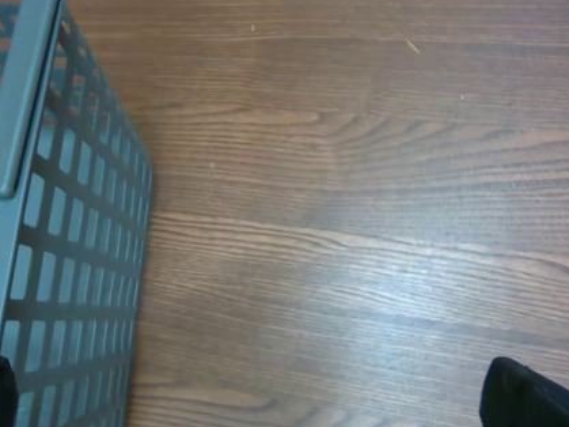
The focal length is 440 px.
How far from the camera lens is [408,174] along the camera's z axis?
44.6 centimetres

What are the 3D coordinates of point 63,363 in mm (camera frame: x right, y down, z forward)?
(-139, 94, 262)

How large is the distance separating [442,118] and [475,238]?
123 millimetres

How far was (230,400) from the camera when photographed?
0.41m

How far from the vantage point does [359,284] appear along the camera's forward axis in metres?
0.42

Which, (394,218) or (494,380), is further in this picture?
(394,218)

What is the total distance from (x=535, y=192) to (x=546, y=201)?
0.01m

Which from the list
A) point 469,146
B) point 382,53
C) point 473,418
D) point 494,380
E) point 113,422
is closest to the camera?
point 494,380

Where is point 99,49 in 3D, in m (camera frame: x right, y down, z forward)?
(-0.218, -0.193, 0.505)

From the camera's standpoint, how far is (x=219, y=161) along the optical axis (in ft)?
1.51

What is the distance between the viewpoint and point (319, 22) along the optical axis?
0.49 m

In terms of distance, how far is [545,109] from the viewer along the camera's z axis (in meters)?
0.45

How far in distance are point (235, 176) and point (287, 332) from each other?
16.5cm

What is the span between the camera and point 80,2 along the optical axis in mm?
524

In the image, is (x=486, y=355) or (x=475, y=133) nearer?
(x=486, y=355)

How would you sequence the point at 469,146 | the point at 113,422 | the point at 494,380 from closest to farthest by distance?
the point at 494,380
the point at 113,422
the point at 469,146

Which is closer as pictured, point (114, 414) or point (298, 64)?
point (114, 414)

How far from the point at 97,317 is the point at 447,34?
438mm

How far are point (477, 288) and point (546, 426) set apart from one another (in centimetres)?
37.0

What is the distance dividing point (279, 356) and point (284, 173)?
7.09 inches

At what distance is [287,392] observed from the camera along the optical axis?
0.40m

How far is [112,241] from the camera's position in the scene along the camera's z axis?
0.34m

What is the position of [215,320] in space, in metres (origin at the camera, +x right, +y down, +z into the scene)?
(-0.068, 0.104, 0.423)
